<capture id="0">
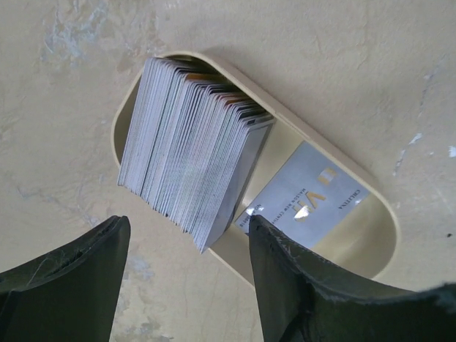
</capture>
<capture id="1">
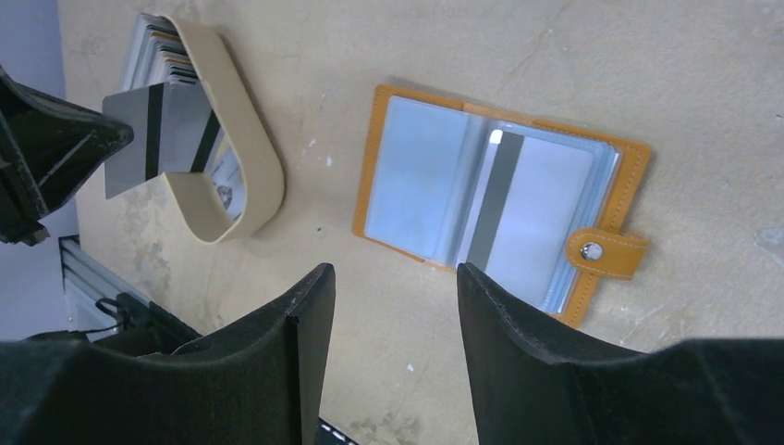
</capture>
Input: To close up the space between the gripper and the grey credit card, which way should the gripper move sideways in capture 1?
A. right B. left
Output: B.
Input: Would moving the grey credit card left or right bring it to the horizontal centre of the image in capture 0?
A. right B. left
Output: B.
